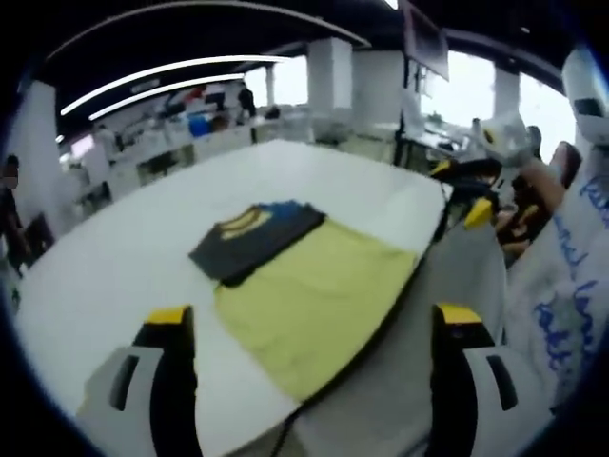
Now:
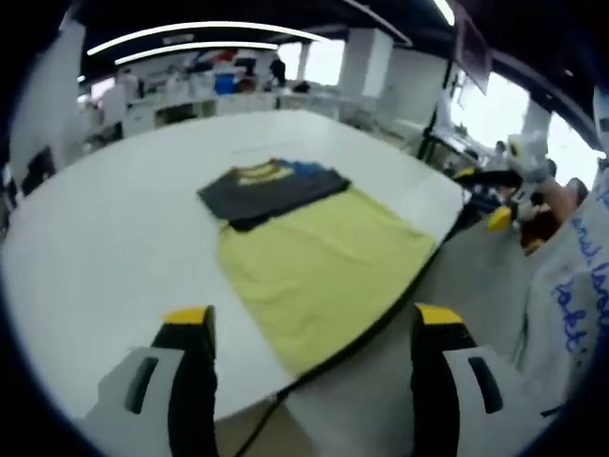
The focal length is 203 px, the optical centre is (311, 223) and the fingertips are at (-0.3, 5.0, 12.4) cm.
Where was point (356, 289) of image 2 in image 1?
[339, 323]
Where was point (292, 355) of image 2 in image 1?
[292, 387]
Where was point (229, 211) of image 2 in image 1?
[219, 269]
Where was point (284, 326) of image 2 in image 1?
[282, 364]
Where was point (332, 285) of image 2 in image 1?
[317, 323]
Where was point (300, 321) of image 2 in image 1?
[294, 359]
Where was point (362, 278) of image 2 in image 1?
[344, 311]
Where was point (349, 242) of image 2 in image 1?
[330, 278]
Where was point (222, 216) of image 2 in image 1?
[213, 275]
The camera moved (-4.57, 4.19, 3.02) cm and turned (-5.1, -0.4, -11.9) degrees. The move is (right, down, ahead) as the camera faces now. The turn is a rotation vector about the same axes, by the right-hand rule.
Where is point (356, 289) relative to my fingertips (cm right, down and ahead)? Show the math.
Same point in image 1: (339, 323)
Lens distortion: small
Corrected for the turn = (339, 323) rotated by (5.1, 0.4, 11.9) degrees = (321, 305)
Shift in x = 321 - 356 = -35 px
Pixels from centre = 321 - 311 = 10 px
Depth = (focal length × move right - pixels from centre × move ahead) / shift = (203 × (-4.57) - 10 × 3.02) / (-35) = (-927.71 - 30.2) / (-35) = -957.91 / (-35) = 27.4 cm
Right of the camera ≈ 6.4 cm
Down from the camera ≈ 9.5 cm
Offset = (right, down, depth) - fingertips = (6.4, 9.5, 27.4) - (-0.3, 5.0, 12.4) = (6.7, 4.5, 15.0) cm
Between the fingers? no
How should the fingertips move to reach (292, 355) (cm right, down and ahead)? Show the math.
Same point in image 1: (292, 387)
Lens distortion: too large to triangulate
Depth ≈ 18.8 cm
Right of the camera ≈ -2.1 cm
Down from the camera ≈ 14.5 cm
Offset = (right, down, depth) - fingertips = (-2.1, 14.5, 18.8) - (-0.3, 5.0, 12.4) = (-1.8, 9.5, 6.4) cm
Between the fingers? no
